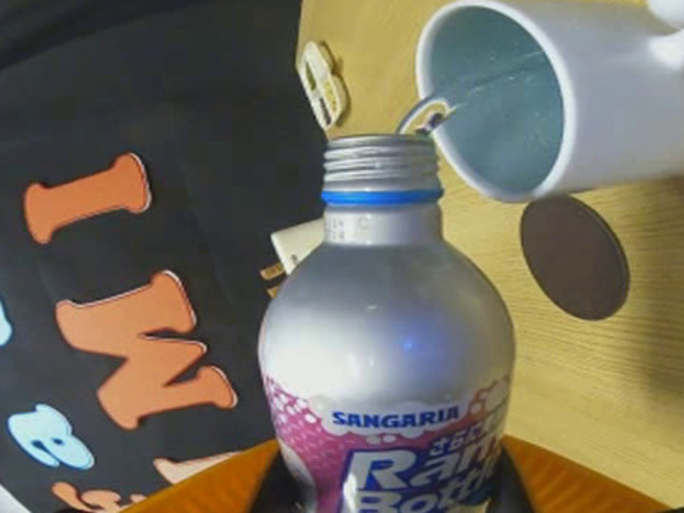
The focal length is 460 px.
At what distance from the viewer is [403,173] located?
9.5cm

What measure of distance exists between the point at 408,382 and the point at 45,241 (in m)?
0.774

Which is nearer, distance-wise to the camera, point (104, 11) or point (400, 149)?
point (400, 149)

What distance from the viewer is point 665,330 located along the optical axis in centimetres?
15.9

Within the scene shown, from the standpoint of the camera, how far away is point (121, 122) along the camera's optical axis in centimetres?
64.7

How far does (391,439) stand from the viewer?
89mm

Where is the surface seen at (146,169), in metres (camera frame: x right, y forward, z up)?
(-0.308, 0.669, 0.160)

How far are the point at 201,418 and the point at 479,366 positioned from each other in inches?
32.16

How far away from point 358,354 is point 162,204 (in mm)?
676

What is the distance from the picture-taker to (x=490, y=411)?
9.6 centimetres

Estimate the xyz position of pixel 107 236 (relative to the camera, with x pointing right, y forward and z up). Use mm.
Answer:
(-383, 683, 42)

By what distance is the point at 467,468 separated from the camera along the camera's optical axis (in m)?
0.097

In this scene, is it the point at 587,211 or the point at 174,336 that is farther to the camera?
the point at 174,336

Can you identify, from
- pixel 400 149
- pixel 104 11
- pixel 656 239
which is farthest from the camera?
pixel 104 11

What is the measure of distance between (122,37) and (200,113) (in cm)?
21.6

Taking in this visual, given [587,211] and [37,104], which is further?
[37,104]

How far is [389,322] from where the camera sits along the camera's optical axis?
8.9 cm

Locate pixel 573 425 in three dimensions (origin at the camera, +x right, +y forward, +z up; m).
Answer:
(0.154, 0.259, -0.128)

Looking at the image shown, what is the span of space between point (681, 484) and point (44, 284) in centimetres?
87.0

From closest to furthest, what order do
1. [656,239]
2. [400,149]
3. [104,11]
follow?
[400,149]
[656,239]
[104,11]

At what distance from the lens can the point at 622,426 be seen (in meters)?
0.206

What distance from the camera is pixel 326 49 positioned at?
45.8 cm

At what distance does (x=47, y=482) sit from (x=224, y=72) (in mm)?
1030
